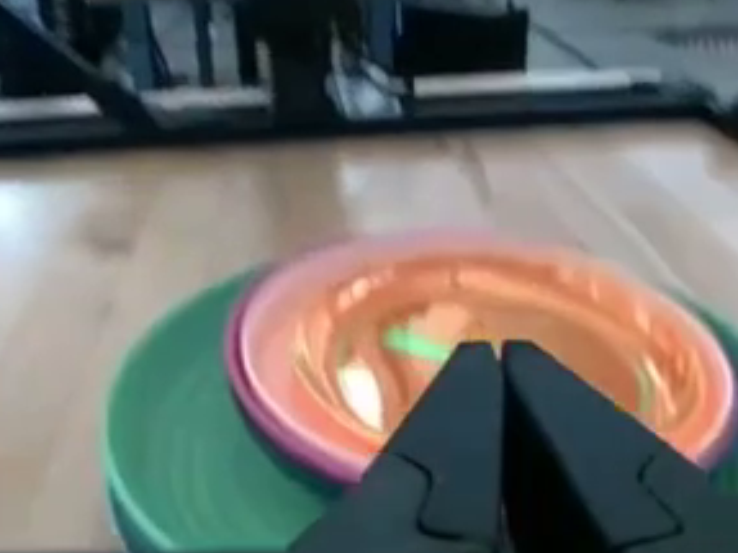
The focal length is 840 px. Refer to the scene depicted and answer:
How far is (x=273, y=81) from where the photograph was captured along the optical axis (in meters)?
0.73

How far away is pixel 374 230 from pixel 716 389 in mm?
310

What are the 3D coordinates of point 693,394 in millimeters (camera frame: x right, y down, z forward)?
(113, 41, 285)

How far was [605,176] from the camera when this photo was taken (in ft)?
2.08

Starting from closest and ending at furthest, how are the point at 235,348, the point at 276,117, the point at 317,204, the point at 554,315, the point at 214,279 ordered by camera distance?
the point at 235,348 → the point at 554,315 → the point at 214,279 → the point at 317,204 → the point at 276,117

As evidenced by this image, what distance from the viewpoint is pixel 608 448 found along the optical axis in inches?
2.92

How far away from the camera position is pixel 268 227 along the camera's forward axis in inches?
22.50

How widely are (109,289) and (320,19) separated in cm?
31.7

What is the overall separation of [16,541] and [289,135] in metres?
0.48

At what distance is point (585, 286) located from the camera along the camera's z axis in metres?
0.37

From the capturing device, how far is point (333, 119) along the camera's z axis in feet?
2.42

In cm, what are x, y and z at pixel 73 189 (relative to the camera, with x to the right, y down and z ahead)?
(-22.7, -6.8, 65.5)

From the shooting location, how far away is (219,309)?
37.0 centimetres

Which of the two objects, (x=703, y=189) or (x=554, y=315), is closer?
(x=554, y=315)

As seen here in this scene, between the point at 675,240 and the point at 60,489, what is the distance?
1.257ft

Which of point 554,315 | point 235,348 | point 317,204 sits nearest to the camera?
point 235,348

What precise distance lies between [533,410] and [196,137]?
2.241 feet

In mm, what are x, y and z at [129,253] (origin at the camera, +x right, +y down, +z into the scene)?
(-152, -15, 542)

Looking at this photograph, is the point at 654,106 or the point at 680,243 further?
the point at 654,106

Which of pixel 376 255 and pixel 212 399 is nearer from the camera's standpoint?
pixel 212 399

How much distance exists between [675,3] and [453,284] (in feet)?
16.68

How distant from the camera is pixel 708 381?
28.8cm

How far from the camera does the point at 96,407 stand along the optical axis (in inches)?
15.39
